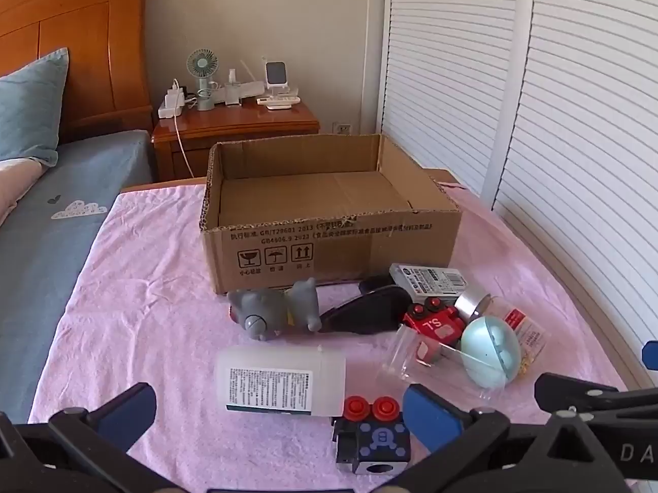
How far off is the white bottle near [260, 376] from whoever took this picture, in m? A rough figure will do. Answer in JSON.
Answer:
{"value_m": 0.23}
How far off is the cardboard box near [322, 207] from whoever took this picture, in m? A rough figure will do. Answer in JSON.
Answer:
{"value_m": 0.46}
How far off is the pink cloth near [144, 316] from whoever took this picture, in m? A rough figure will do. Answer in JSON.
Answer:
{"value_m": 0.35}
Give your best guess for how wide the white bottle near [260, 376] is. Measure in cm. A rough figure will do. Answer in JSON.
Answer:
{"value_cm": 4}
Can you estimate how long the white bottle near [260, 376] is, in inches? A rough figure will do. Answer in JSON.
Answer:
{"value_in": 3}
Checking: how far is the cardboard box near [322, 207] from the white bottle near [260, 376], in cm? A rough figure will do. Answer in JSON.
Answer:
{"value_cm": 29}
